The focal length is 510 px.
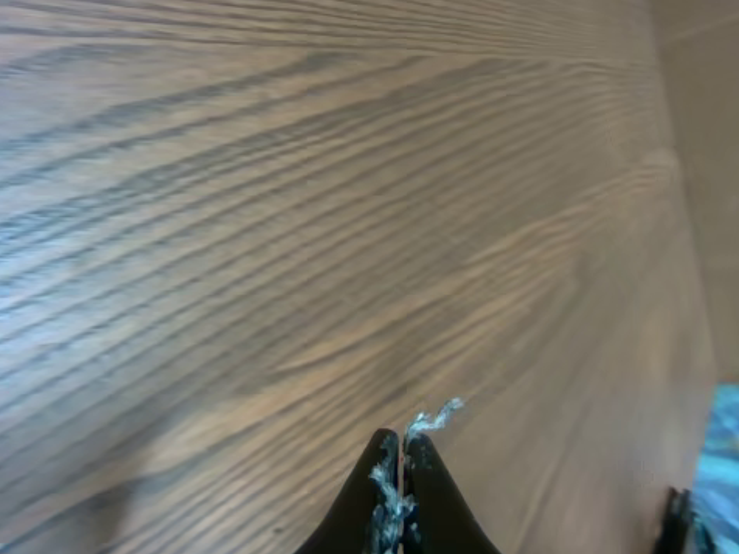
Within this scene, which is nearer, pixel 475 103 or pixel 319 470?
pixel 319 470

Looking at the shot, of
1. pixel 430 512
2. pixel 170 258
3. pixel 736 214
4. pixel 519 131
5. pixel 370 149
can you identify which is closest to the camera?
pixel 430 512

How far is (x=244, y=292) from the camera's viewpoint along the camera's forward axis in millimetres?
186

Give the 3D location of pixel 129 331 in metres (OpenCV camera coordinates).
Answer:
(-0.072, 0.016, 0.157)

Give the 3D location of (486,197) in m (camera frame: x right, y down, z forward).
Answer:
(0.075, -0.051, 0.320)

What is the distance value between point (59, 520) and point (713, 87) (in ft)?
3.018

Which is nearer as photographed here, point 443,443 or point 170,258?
point 170,258

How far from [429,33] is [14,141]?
0.226 m

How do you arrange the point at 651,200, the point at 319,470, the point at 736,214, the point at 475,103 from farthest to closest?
the point at 736,214 → the point at 651,200 → the point at 475,103 → the point at 319,470

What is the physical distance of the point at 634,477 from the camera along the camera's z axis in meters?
0.469

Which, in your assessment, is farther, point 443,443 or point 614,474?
point 614,474

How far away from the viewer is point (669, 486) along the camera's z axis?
1.813ft

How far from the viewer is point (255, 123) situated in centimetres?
19.7

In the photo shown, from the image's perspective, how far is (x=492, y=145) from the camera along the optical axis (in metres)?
0.333

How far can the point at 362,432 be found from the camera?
220mm

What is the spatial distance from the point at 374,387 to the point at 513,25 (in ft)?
1.003

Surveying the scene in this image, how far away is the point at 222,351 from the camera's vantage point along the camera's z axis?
6.98 inches

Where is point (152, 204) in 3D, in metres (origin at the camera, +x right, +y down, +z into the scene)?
(-0.069, -0.023, 0.166)

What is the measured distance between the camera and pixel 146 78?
6.65 inches

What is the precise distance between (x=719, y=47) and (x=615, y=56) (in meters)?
0.278

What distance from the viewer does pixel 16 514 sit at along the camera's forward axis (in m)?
0.133

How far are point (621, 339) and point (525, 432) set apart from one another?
21.9 centimetres

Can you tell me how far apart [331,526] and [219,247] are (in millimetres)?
136
